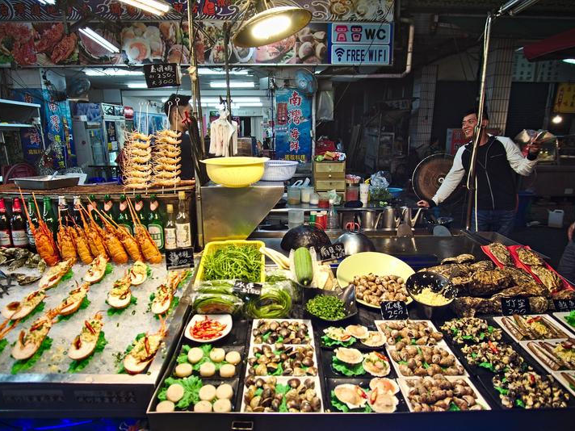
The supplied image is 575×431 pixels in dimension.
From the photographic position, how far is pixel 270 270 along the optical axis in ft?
7.76

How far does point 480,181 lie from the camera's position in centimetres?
439

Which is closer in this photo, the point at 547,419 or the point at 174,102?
the point at 547,419

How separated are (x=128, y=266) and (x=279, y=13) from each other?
2.08 meters

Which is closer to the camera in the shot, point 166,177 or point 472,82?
point 166,177

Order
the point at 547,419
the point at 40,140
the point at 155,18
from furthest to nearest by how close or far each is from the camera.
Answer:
the point at 40,140 → the point at 155,18 → the point at 547,419

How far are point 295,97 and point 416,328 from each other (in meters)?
7.34

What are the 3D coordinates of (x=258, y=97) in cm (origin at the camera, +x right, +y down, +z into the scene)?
(-131, -526, 1455)

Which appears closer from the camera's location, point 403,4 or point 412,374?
point 412,374

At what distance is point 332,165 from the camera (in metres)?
5.05

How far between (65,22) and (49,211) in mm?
5732

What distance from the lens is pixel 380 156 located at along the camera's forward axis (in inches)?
470

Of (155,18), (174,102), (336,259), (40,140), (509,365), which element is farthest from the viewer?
(40,140)

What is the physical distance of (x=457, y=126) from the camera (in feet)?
37.3

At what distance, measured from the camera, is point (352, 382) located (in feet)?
5.01

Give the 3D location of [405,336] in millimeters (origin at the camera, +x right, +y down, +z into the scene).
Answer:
(640, 658, 1787)

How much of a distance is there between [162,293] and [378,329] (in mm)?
1311

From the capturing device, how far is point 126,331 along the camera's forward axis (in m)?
1.81

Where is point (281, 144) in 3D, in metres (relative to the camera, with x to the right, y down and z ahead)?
(-0.16, -1.85, 8.55)

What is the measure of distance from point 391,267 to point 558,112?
11.1m

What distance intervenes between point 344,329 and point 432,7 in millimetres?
7885

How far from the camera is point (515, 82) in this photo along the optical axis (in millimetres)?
9855

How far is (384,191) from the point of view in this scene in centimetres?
549
